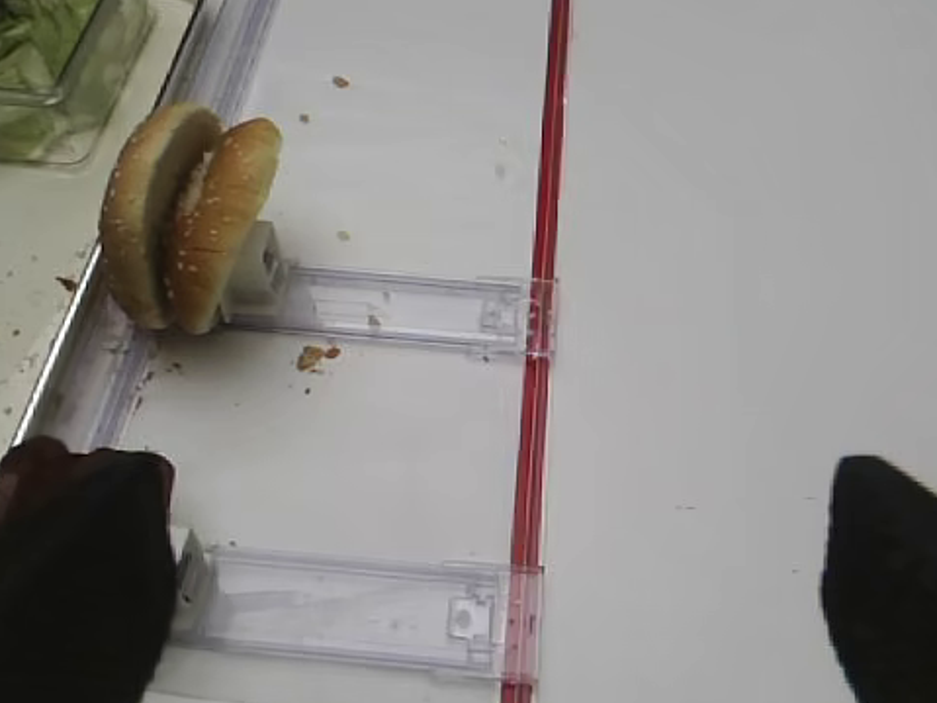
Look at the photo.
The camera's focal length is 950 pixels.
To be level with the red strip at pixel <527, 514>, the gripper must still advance 19.9 cm.
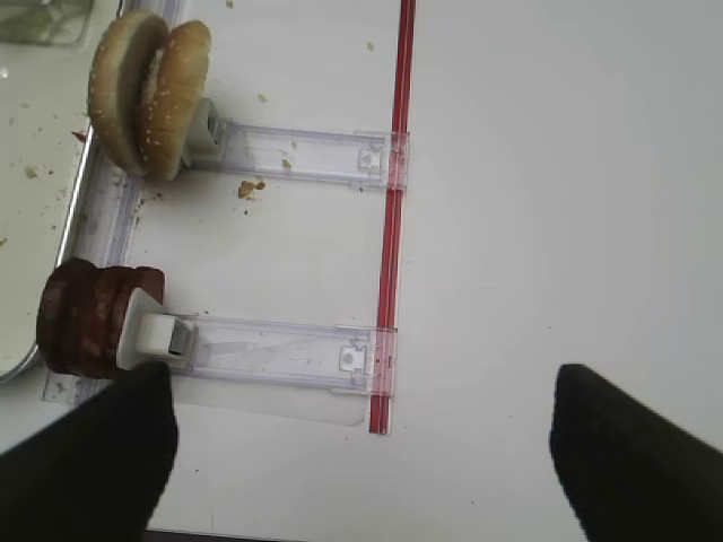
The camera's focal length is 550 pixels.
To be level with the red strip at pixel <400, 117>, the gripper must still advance 27.6 cm.
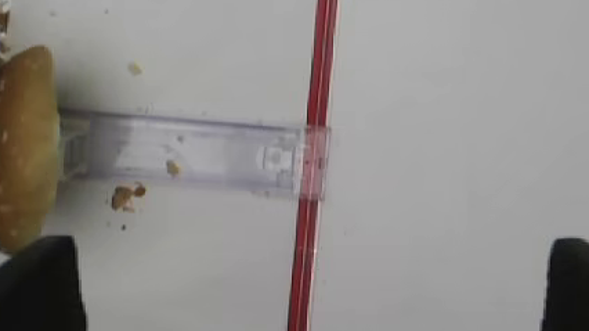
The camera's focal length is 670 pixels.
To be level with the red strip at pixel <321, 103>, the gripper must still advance 22.0 cm.
